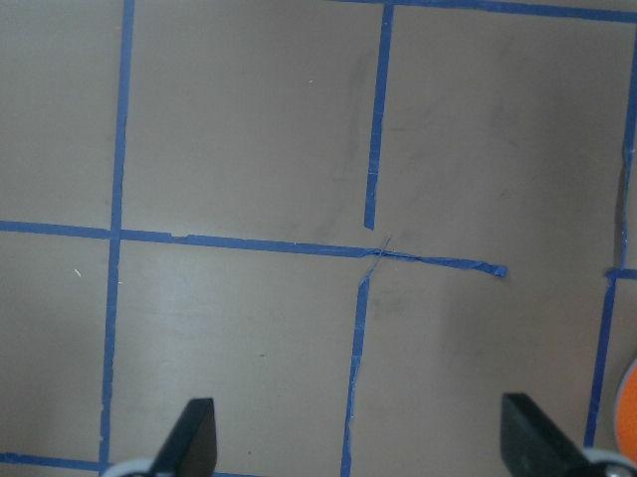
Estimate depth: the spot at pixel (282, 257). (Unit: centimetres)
roughly 44.6 centimeters
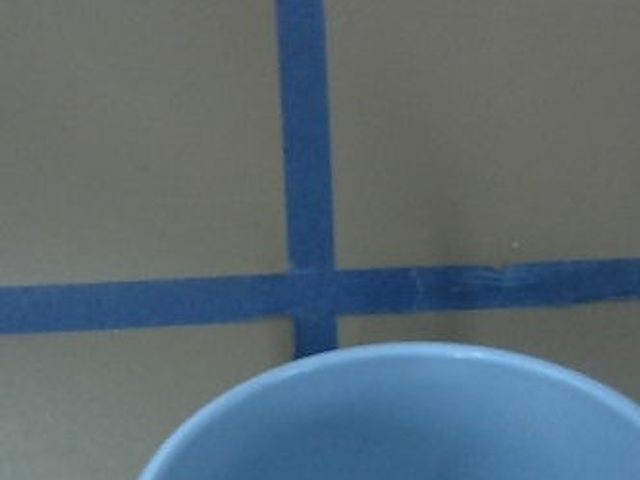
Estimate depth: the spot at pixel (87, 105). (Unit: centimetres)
roughly 19.1 centimeters
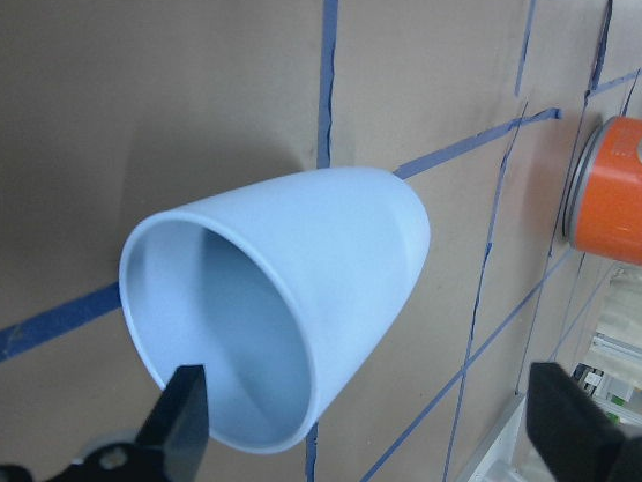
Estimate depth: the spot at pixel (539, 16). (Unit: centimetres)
roughly 41.3 centimeters
